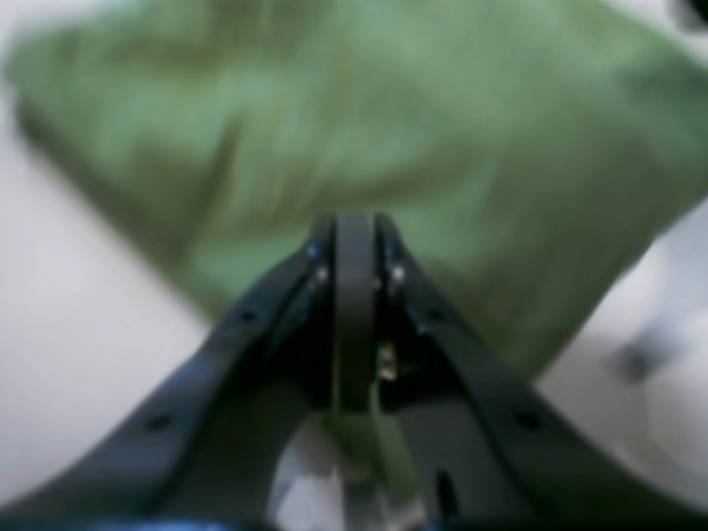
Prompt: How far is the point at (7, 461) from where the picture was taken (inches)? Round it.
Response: 6 in.

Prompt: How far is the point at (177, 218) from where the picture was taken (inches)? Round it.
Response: 7 in.

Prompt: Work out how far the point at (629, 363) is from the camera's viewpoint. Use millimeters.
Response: 186 mm.

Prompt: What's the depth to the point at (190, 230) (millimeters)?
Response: 176 mm.

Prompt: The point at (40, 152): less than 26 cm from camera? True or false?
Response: True.

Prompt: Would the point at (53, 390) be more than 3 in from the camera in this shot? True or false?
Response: True.

